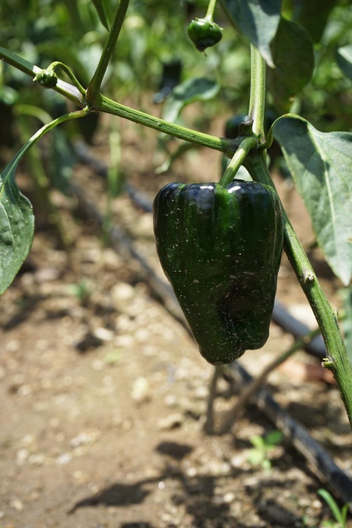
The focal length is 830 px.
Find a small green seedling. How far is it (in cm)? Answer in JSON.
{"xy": [264, 448], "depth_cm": 75.3}
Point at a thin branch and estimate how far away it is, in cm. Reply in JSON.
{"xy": [261, 381], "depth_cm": 74.1}
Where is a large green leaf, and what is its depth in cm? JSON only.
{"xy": [289, 63], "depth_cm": 56.4}
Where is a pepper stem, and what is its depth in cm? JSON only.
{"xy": [257, 92], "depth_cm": 48.8}
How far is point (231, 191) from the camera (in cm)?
46.4
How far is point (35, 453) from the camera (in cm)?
77.2
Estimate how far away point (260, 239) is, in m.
0.465
